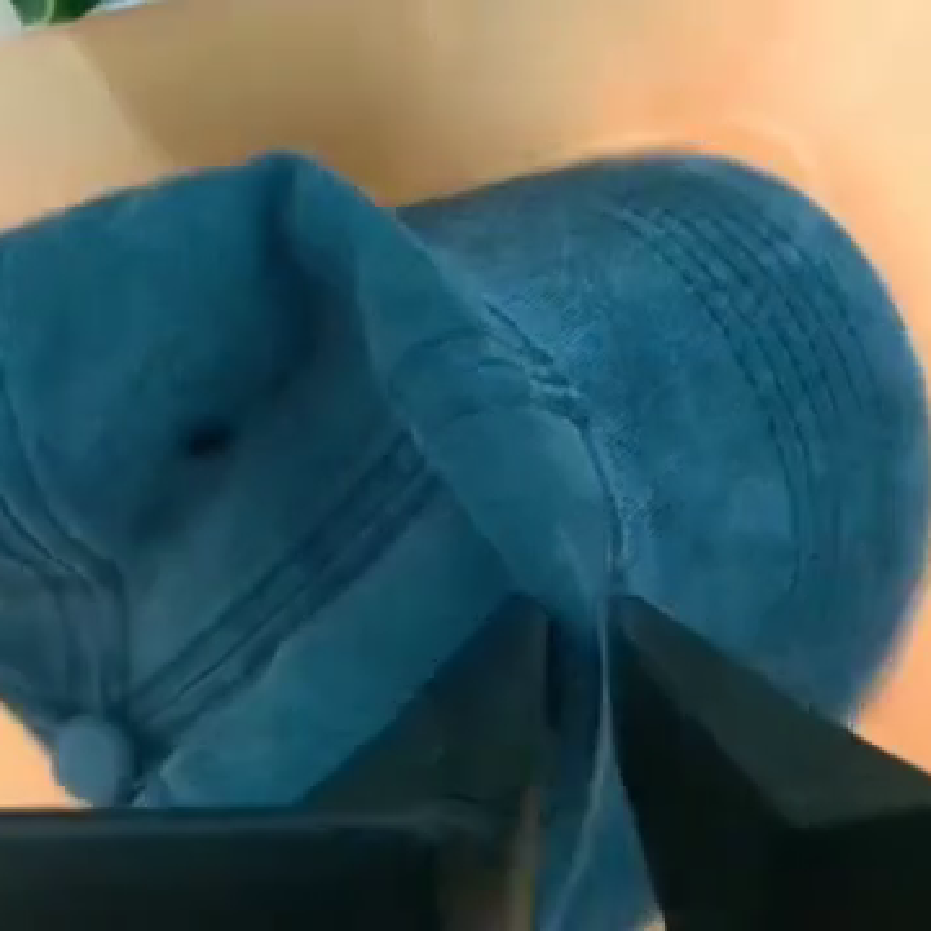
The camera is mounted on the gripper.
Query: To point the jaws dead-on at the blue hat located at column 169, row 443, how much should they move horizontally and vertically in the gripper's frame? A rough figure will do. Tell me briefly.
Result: 6 cm left and 2 cm up.
